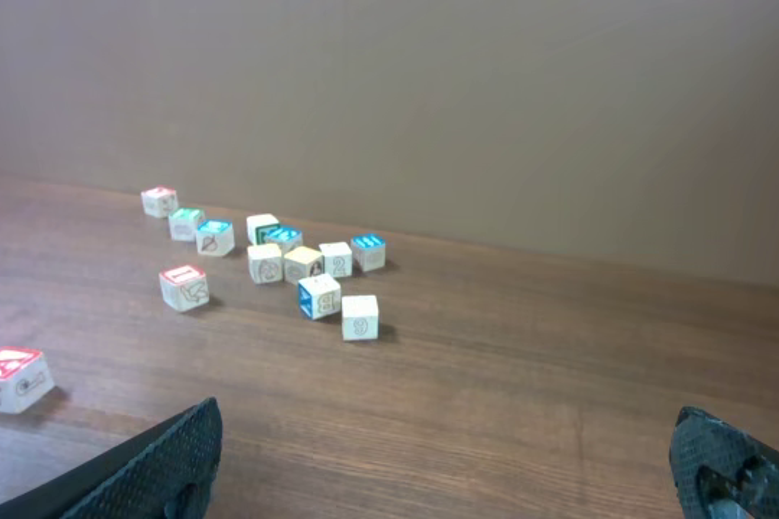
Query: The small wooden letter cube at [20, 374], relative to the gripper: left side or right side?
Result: left
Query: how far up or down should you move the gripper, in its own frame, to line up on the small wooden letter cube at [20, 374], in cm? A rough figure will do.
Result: down by 13
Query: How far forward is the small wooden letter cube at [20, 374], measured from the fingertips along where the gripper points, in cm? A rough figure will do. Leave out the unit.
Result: 17
